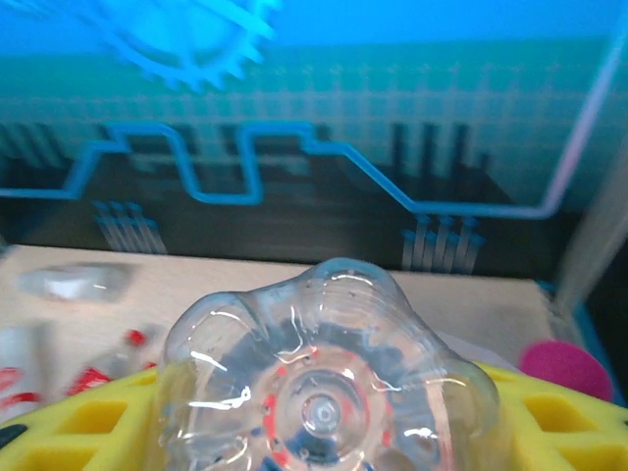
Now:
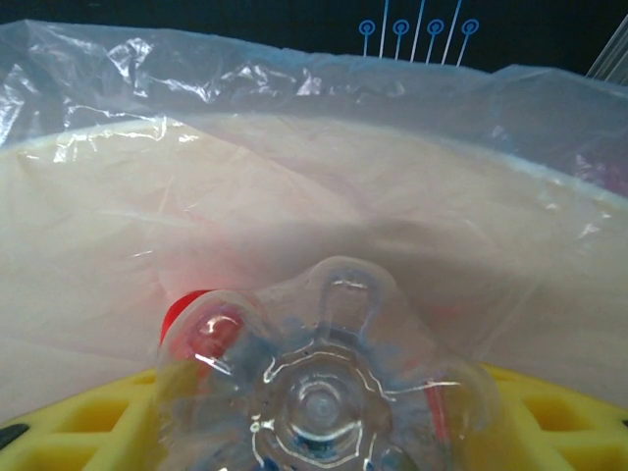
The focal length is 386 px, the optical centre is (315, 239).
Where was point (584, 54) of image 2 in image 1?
[556, 258]
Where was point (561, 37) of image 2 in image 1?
[537, 248]
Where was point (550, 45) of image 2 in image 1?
[531, 252]
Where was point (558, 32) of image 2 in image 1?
[535, 245]
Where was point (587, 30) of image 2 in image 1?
[553, 246]
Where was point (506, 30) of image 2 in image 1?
[500, 242]
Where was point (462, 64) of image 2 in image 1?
[474, 258]
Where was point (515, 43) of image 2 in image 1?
[507, 249]
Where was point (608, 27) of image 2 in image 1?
[567, 245]
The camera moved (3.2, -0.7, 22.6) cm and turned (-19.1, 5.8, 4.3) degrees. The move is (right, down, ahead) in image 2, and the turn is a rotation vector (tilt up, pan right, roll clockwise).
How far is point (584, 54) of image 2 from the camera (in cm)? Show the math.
In image 1: (556, 258)
Lens distortion: small
Without the rotation = (556, 258) rotated by (19.1, -5.8, -4.3) degrees = (510, 112)
Parallax in x = 510 − 584 = -74 px
Pixels from centre = 510 − 315 = 195 px
Depth = (focal length × move right − pixels from centre × move ahead) ÷ parallax = (386 × 3.2 − 195 × 22.6) ÷ (-74) = (1235.2 − 4407) ÷ (-74) = -3171.8 ÷ (-74) = 42.9 cm
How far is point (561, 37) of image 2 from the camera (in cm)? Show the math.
In image 1: (537, 248)
Lens distortion: small
Without the rotation = (537, 248) rotated by (19.1, -5.8, -4.3) degrees = (493, 103)
Parallax in x = 493 − 561 = -68 px
Pixels from centre = 493 − 315 = 178 px
Depth = (focal length × move right − pixels from centre × move ahead) ÷ parallax = (386 × 3.2 − 178 × 22.6) ÷ (-68) = (1235.2 − 4022.8) ÷ (-68) = -2787.6 ÷ (-68) = 41.0 cm
